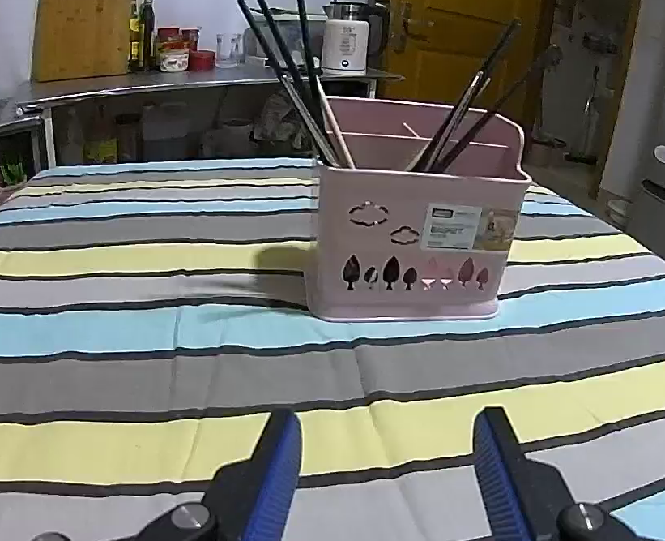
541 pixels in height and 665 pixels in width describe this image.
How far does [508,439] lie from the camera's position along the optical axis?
0.323 feet

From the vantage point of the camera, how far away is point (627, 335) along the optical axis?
344mm

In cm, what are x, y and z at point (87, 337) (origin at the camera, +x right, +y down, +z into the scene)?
(-16.6, 4.3, 30.6)

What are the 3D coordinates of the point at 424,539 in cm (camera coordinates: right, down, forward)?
(3.9, 12.1, 19.8)

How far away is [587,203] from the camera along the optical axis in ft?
9.442

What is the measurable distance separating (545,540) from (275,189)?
0.528 meters

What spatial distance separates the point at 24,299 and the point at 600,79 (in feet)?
14.547

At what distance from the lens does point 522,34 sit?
1918 millimetres

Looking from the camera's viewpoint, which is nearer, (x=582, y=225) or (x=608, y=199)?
(x=582, y=225)

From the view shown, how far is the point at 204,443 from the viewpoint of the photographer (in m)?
0.242

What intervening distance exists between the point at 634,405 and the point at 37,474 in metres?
0.359

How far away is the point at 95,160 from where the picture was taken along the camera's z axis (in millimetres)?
1440

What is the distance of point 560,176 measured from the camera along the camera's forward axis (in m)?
3.322

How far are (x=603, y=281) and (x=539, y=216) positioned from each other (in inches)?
5.88

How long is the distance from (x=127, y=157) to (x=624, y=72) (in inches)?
113.10

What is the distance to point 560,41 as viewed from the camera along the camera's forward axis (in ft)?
10.977

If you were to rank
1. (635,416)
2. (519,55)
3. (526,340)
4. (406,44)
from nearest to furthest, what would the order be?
1. (635,416)
2. (526,340)
3. (406,44)
4. (519,55)

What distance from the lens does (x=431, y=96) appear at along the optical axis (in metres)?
1.813

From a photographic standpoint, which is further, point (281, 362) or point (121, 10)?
point (121, 10)

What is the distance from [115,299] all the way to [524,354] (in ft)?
0.974

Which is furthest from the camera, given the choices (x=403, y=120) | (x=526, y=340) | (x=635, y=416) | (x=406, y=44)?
(x=406, y=44)

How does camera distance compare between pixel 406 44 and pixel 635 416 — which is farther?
pixel 406 44

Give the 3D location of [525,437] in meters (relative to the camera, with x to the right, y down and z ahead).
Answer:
(0.107, 0.094, 0.255)
